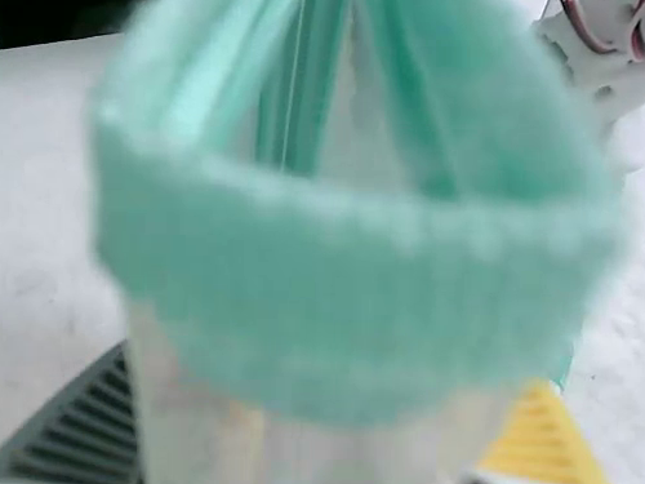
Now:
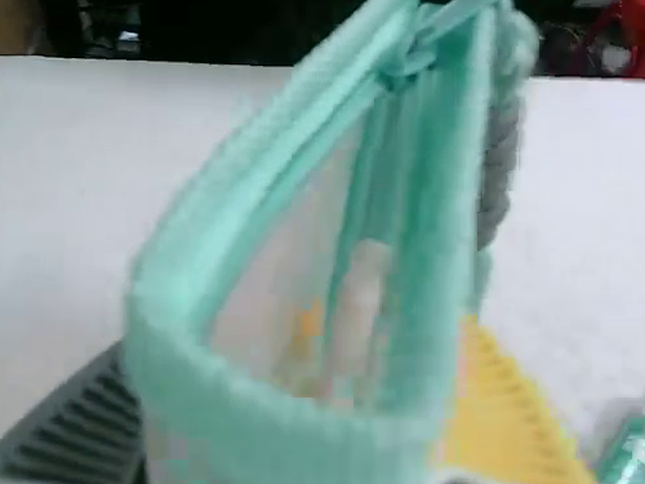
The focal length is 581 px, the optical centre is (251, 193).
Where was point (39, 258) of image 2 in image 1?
out of view
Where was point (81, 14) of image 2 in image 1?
out of view
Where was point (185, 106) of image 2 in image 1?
[44, 92]
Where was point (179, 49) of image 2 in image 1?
[41, 35]
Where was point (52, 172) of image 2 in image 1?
out of view
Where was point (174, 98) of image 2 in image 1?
[32, 86]
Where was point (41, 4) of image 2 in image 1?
out of view
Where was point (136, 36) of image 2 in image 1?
out of view
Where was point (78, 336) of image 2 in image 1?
out of view
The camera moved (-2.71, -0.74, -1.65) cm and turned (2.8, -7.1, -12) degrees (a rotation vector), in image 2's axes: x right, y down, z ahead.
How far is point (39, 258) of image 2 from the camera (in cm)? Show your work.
Same point in image 1: out of view, so can't triangulate
Depth ≈ 32.5 cm
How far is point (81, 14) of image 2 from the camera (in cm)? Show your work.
Same point in image 1: out of view, so can't triangulate
Depth ≈ 170.3 cm
